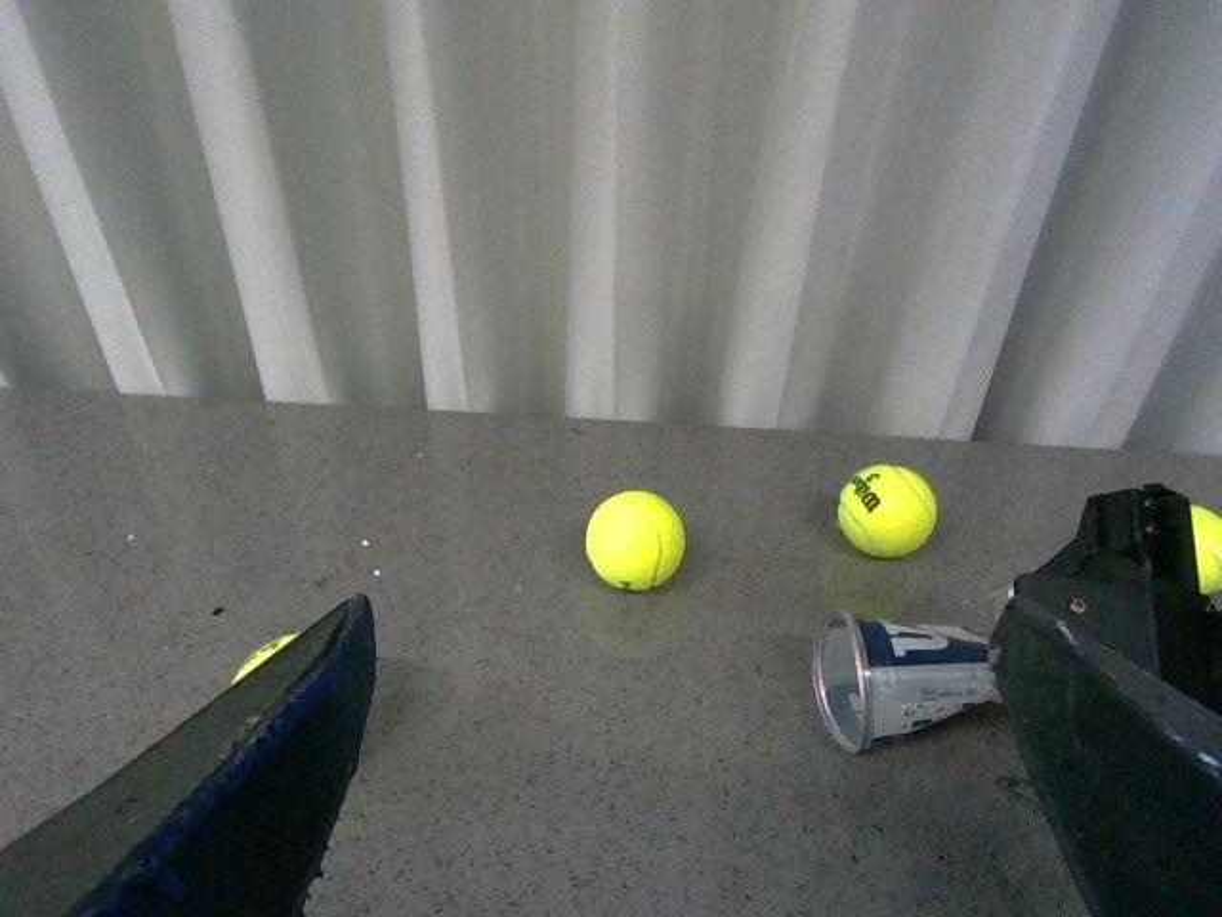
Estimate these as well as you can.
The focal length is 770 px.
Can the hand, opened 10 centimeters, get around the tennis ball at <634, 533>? yep
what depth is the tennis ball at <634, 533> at 49.8 centimeters
